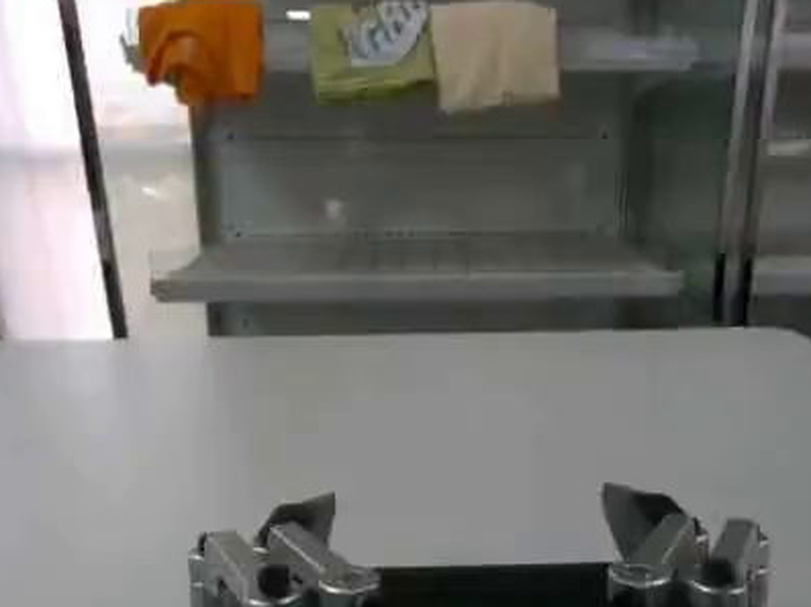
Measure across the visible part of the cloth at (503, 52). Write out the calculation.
Physical size ≈ 19.0 cm
Endpoints: (435, 58), (557, 49)
Apparent size = √((557 - 435)² + (58 - 49)²) = 122 px
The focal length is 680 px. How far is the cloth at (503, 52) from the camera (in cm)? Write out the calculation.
Distance from the camera = focal length · physical size / apparent size = 680 · 19.0 / 122 = 105.9 cm
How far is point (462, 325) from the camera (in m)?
1.505
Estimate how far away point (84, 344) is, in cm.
58.7
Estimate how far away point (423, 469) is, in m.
0.376
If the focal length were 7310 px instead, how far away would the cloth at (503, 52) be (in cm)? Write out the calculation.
Distance from the camera = focal length · physical size / apparent size = 7310 · 19.0 / 122 = 1138.4 cm
